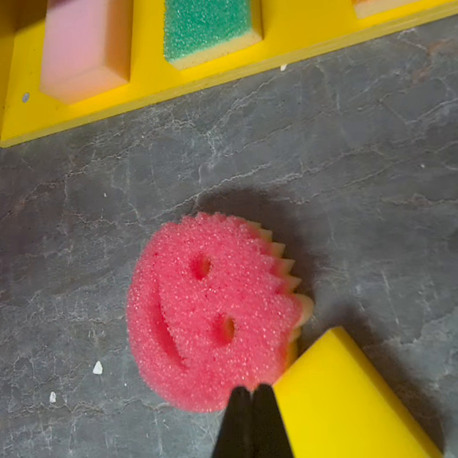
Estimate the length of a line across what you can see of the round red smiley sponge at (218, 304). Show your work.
Physical size ≈ 10.4 cm
Opposite edges: (131, 347), (289, 270)
Size in pixels = √((289 − 131)² + (347 − 270)²) = 176 px
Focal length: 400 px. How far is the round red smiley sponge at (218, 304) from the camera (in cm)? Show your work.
Depth = focal length × physical size ÷ size in pixels = 400 × 10.4 ÷ 176 = 23.6 cm
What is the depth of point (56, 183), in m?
0.352
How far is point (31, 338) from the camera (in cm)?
32.4
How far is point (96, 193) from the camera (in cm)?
32.7
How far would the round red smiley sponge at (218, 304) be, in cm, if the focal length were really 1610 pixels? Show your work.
Depth = focal length × physical size ÷ size in pixels = 1610 × 10.4 ÷ 176 = 95.1 cm
